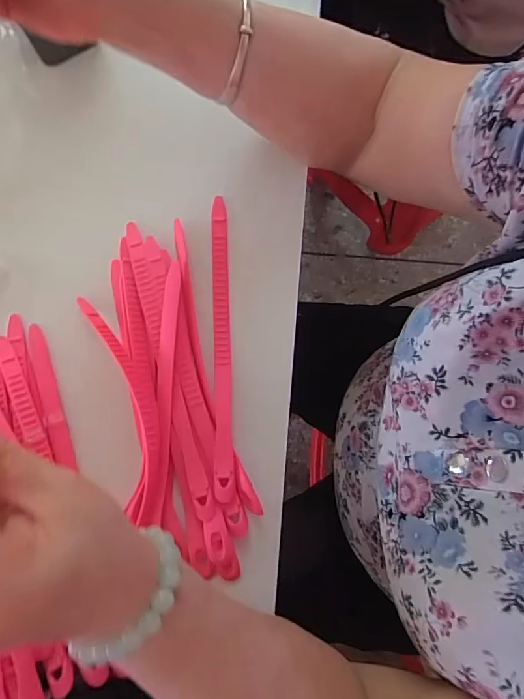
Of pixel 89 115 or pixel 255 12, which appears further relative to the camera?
pixel 89 115

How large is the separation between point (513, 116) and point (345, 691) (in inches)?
12.99

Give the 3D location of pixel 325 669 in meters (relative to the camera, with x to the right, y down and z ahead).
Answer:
(0.036, 0.180, 0.240)

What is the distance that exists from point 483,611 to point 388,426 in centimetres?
12.2

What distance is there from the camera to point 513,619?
7.42 inches

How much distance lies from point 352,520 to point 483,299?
23.6 cm

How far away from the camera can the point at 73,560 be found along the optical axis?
16.1cm

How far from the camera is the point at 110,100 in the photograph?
1.265ft

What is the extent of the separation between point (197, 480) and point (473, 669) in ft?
0.59

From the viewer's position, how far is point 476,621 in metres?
0.20

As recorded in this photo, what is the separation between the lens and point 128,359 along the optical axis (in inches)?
11.78

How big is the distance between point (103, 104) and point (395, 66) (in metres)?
0.25

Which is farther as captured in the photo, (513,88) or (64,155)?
(64,155)

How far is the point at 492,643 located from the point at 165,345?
0.25m

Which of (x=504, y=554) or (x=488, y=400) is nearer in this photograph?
(x=504, y=554)

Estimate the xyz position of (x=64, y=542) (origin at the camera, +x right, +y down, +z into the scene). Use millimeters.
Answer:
(-75, 73, 162)

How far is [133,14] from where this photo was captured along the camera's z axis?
23.7 cm

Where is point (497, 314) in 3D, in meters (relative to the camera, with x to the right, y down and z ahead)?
(0.128, -0.019, 0.233)

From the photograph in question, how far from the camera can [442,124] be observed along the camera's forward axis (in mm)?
302

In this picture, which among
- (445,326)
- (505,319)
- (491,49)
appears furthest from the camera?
(491,49)

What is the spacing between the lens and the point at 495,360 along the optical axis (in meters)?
0.24

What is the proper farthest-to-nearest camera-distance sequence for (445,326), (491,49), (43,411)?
(491,49), (43,411), (445,326)

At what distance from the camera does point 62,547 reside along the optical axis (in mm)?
160
